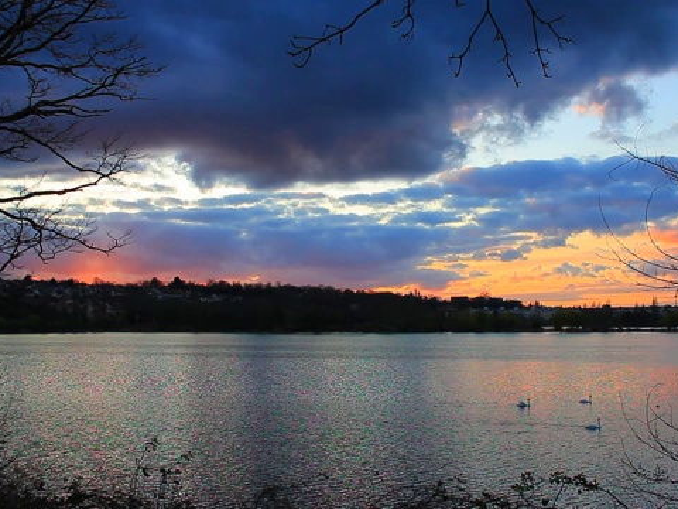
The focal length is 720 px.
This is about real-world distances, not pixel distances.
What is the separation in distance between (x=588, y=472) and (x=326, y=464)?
6754 millimetres

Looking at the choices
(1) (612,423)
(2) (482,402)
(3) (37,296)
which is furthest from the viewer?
(2) (482,402)

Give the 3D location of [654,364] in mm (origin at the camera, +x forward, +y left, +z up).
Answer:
(59985, -26458, -9175)

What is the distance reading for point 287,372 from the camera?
51.1m

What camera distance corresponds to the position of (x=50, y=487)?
16.6 meters

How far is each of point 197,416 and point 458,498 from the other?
14.8 meters

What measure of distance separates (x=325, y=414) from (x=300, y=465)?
9.23m

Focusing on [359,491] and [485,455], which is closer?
[359,491]

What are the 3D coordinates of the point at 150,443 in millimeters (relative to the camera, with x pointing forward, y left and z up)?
(19641, 5084, -5090)

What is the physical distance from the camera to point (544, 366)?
2302 inches

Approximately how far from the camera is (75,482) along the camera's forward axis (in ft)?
53.0

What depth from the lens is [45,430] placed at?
78.3 ft

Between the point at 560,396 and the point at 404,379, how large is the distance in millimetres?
11944

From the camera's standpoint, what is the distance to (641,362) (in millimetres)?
62548

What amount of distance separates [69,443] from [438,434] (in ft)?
38.0

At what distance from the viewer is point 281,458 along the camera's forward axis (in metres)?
19.9

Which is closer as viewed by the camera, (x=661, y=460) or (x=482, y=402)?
(x=661, y=460)

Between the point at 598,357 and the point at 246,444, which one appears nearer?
the point at 246,444

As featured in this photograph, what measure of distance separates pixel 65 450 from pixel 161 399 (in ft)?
42.9

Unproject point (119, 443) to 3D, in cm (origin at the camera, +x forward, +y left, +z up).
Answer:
(2205, 664, -571)

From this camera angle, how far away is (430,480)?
1769cm

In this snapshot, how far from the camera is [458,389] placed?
128 feet

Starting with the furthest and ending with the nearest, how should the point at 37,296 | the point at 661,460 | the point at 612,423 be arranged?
the point at 612,423, the point at 661,460, the point at 37,296
